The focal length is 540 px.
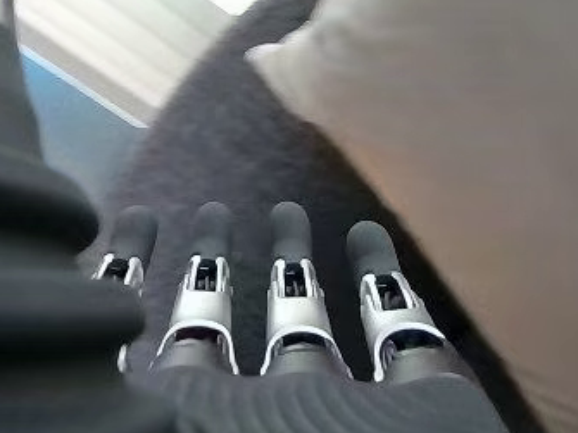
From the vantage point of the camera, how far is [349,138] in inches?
12.88

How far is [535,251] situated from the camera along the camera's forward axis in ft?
1.007

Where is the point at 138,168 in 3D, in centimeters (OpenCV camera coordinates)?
(-16.0, -4.9, 56.0)

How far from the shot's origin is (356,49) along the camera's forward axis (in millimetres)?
297

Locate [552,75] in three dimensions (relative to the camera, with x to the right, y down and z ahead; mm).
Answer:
(114, -63, 244)

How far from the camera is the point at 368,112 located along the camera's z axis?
0.305 metres

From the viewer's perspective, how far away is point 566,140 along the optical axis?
0.884 feet

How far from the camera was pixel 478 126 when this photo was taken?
269mm

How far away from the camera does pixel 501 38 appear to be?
9.62 inches

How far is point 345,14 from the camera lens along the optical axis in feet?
0.987

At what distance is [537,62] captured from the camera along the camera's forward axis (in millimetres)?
243
